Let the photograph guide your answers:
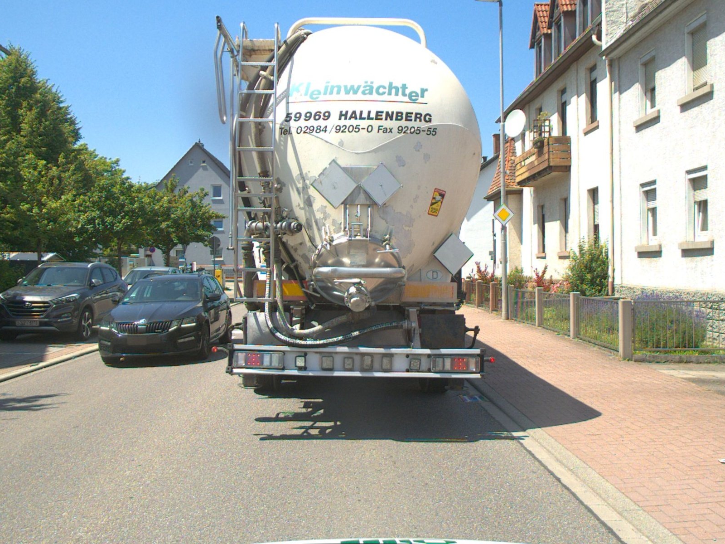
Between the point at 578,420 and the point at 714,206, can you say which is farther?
the point at 714,206

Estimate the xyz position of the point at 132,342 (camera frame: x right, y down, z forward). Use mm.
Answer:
(-3877, 1132, 12316)

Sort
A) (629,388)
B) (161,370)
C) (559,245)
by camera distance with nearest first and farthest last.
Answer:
1. (629,388)
2. (161,370)
3. (559,245)

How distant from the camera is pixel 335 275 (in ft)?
20.6

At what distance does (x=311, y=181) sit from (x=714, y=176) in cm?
1085

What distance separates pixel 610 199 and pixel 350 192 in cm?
1493

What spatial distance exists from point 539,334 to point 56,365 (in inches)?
362

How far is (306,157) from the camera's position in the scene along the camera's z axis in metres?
6.61

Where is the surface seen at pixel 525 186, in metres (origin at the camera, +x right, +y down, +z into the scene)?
(6.15, -3.09, 27.64)

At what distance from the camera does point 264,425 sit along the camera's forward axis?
648 cm

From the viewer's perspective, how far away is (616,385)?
9.30 m

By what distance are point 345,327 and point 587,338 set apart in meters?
8.10

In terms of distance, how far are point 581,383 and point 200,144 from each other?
67.5m

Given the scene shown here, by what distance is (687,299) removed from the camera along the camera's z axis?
12958mm

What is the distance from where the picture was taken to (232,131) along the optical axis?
678 cm

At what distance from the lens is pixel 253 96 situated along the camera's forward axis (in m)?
6.82

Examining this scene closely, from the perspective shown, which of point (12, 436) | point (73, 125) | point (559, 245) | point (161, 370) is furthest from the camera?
point (73, 125)

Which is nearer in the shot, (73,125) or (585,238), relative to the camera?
(585,238)

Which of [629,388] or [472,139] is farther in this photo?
[629,388]

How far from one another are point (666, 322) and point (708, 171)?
13.0ft

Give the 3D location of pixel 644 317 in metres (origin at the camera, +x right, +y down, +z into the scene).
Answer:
(4.96, 0.76, 12.91)

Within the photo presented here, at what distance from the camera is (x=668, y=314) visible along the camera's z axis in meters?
12.3

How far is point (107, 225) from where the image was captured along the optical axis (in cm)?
2627
